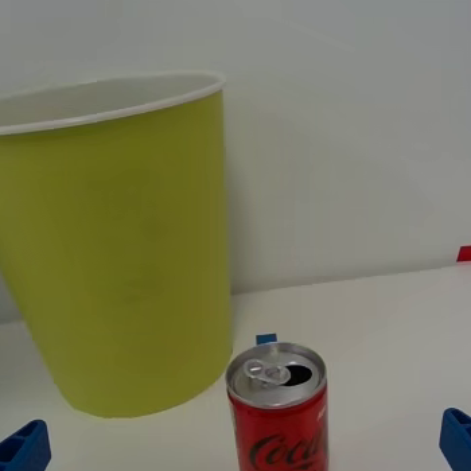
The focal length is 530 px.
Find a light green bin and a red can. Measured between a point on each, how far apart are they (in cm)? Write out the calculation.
Light green bin: pixel (106, 245), depth ~ 32.8 cm
Red can: pixel (280, 438), depth ~ 25.8 cm
Offset across the image ~ 14.3 cm
Depth offset = 32.8 - 25.8 = 7.0 cm
Distance = sqrt(offset across the image**2 + depth offset**2) = sqrt(14.3**2 + 7.0**2) = 15.9 cm
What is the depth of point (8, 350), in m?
0.51
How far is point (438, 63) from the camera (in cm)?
47.2
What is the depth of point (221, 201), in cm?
38.7
